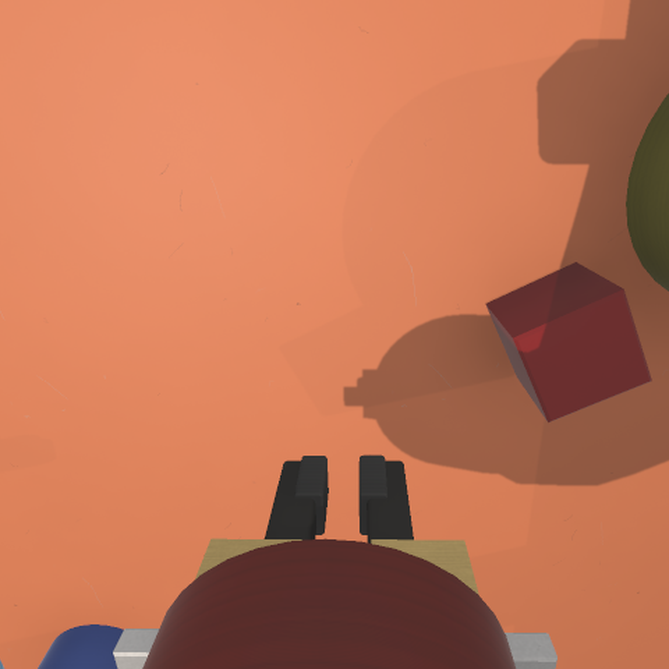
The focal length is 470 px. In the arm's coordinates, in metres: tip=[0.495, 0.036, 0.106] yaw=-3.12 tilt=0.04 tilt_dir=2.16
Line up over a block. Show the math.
Block: pixel (570, 340)
Where the gripper would land: (346, 379)
Offset right in the image ≈ 0.079 m
Offset up in the image ≈ 0.034 m
Image right, in the arm's axes = (cos(yaw), sin(yaw)) = (cos(-3.12), sin(-3.12)) = (-1.000, -0.022)
Image up, in the arm's axes = (-sin(yaw), cos(yaw)) = (0.022, -1.000)
Move = offset right × image right + offset up × image up = 0.079 × (-1.000, -0.022) + 0.034 × (0.022, -1.000) = (-0.078, -0.036) m
Goal = tip + move = (0.495, 0.036) + (-0.078, -0.036) = (0.417, 0.000) m
Length of the move = √((-0.078)² + (-0.036)²) = 0.086 m
Already lined up (within 0.02 m)? 0.086 ≥ 0.02, so no
